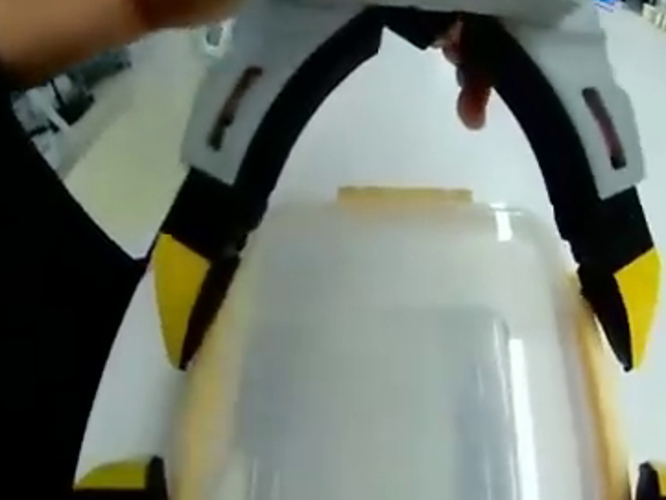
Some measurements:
Input: Which has the larger distance to the camera, the spot at (218, 120) or the spot at (152, 292)?
Output: The spot at (152, 292) is farther.
Input: Of the spot at (255, 482) and the spot at (161, 244), which sits deeper in the scene?
Output: The spot at (255, 482), it's more distant.
Input: Which of the spot at (89, 133) and the spot at (434, 478) is at the front, depth-wise?
Output: The spot at (434, 478) is nearer the lens.
Input: camera to the spot at (165, 421) distance pls
Output: The camera is 19.0 centimetres from the spot at (165, 421).
Input: Compute the norm of the vector from the spot at (434, 478) to the spot at (152, 292).
Output: It comes to 21.8 centimetres.
